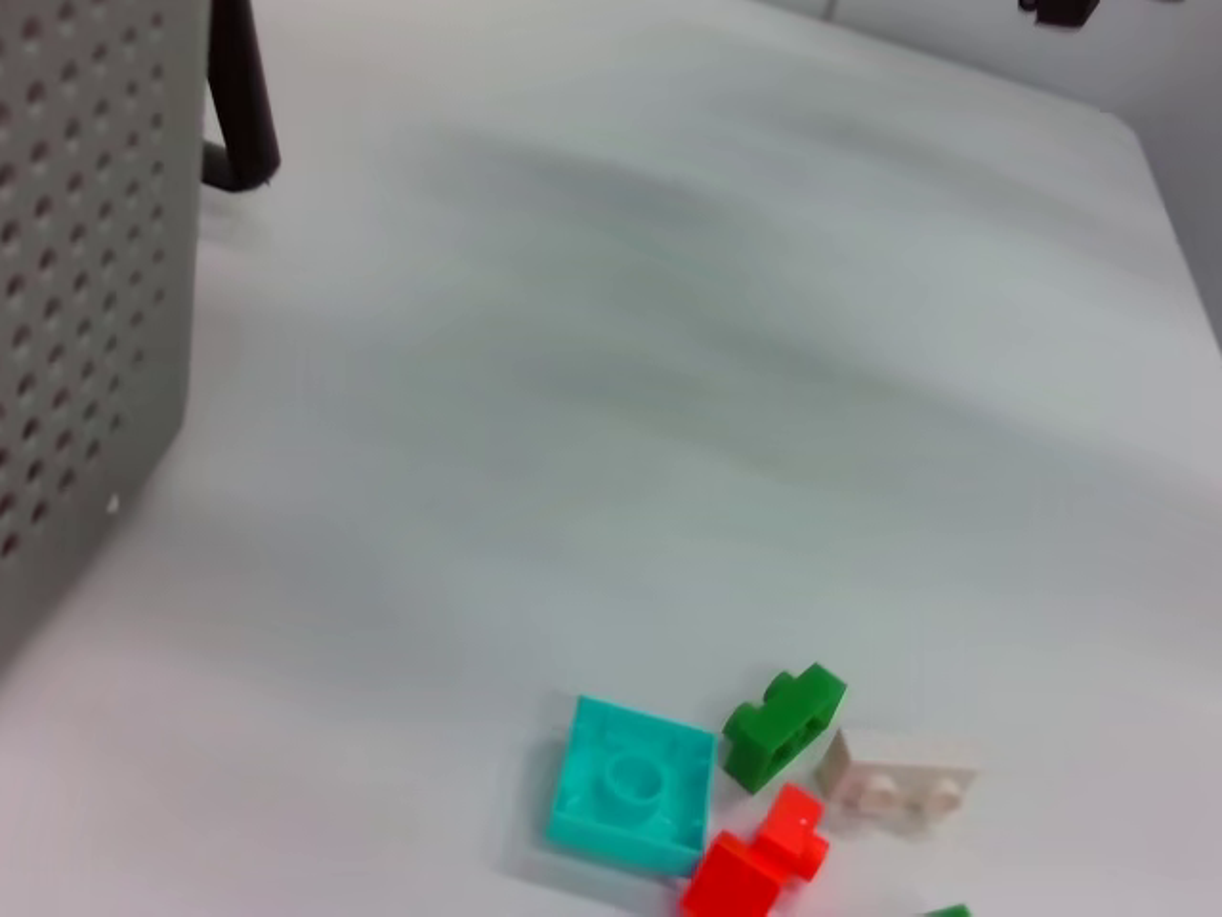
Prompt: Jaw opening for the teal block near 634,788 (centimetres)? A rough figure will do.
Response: about 3 centimetres

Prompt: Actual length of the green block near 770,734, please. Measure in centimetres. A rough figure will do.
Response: about 3 centimetres

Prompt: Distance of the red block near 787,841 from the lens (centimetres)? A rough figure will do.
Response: about 23 centimetres

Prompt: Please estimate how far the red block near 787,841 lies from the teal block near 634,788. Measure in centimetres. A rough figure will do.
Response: about 3 centimetres

